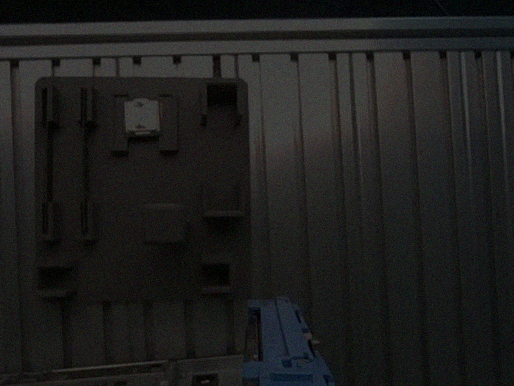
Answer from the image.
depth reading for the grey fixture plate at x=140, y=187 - 0.487 m
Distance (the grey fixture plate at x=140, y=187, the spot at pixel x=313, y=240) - 0.179 m
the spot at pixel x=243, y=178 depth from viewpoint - 0.499 m
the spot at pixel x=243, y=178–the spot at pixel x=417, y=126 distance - 0.192 m
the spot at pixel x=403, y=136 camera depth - 0.530 m
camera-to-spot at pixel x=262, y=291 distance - 0.497 m
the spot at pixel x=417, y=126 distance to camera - 0.532 m
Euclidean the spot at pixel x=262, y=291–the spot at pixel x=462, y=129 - 0.270 m
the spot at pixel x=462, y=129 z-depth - 0.536 m
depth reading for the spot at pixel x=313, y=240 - 0.510 m
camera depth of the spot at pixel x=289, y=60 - 0.525 m
